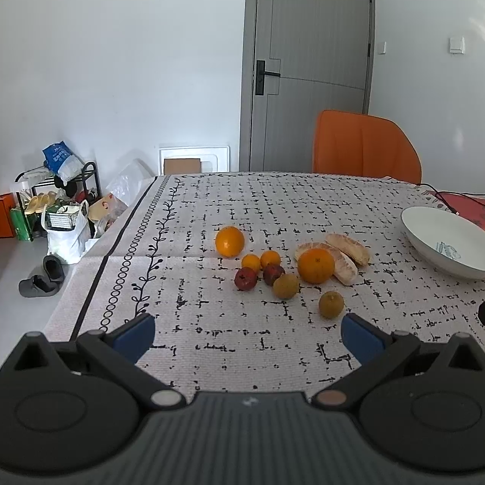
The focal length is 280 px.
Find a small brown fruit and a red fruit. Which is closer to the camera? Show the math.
Small brown fruit: pixel (331, 302), depth ≈ 26.9 cm
Red fruit: pixel (244, 280), depth ≈ 30.1 cm
Depths: 26.9 < 30.1
Closer: small brown fruit
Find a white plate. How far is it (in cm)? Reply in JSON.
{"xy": [449, 240], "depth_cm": 41.8}
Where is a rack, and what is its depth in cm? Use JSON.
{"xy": [88, 170], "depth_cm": 166.2}
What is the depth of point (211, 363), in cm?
22.3
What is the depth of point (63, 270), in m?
1.469
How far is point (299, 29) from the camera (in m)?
1.380
